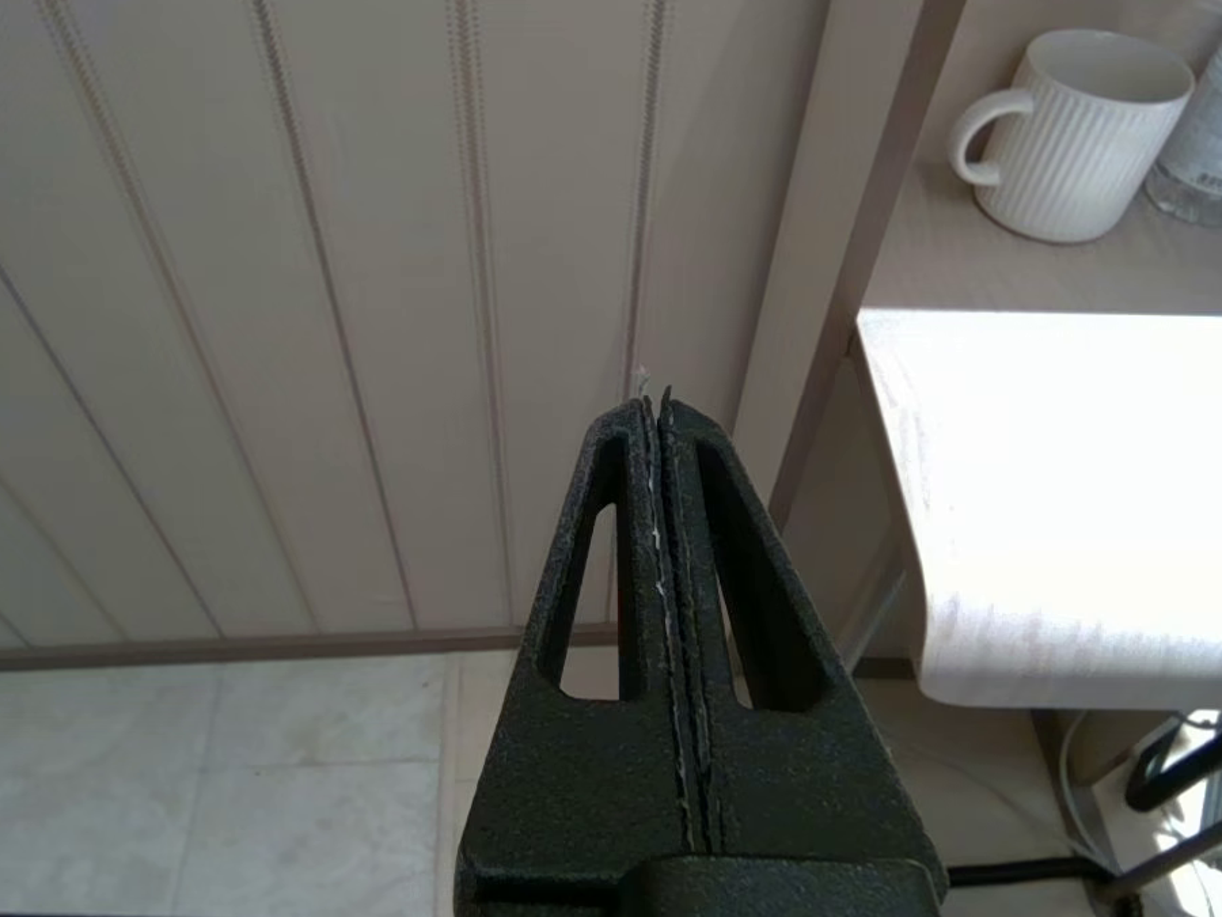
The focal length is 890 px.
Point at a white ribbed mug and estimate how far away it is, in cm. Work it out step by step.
Pixel: (1090, 112)
Edges: (1006, 227), (1117, 34)
Apparent size = √((1117 - 1006)² + (227 - 34)²) = 223 px
Actual size ≈ 13.8 cm
Depth = focal length · actual size / apparent size = 890 · 13.8 / 223 = 55.1 cm
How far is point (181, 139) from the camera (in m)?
0.63
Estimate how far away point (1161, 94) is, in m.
0.54
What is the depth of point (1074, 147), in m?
0.53
